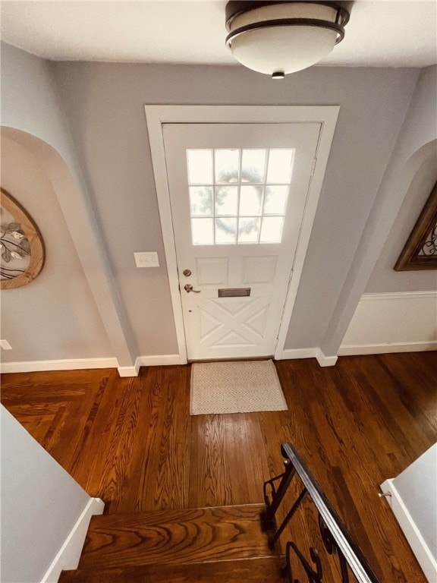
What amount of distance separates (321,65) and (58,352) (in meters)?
2.86

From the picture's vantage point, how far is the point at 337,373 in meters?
2.41

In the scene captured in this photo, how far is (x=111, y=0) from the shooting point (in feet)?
2.31

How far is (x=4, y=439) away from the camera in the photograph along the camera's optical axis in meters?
0.86

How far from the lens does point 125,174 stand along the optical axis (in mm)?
1523

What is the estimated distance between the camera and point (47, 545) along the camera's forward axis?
1041mm

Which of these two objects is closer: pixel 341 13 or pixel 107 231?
pixel 341 13

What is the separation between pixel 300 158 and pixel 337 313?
130 centimetres

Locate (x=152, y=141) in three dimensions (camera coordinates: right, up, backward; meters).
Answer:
(-0.37, 0.84, -1.42)

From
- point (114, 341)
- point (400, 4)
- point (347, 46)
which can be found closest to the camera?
point (400, 4)

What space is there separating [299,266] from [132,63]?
1.56m

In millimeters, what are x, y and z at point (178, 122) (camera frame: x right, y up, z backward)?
(-219, 929, -1389)

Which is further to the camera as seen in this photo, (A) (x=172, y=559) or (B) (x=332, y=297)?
(B) (x=332, y=297)

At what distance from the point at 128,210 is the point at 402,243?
206 cm

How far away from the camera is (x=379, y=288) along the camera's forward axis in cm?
222

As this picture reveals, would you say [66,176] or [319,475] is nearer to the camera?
[66,176]

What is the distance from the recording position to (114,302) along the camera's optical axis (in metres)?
1.92

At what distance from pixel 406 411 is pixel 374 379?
1.09 feet

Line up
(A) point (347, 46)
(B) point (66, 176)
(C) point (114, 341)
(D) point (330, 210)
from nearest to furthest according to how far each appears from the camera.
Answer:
(A) point (347, 46) < (B) point (66, 176) < (D) point (330, 210) < (C) point (114, 341)

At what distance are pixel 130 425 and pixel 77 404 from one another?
0.54 metres

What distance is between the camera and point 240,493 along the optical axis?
1.64m

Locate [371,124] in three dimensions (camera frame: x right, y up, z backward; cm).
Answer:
(87, 95, -144)

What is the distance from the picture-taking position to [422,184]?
1710 millimetres
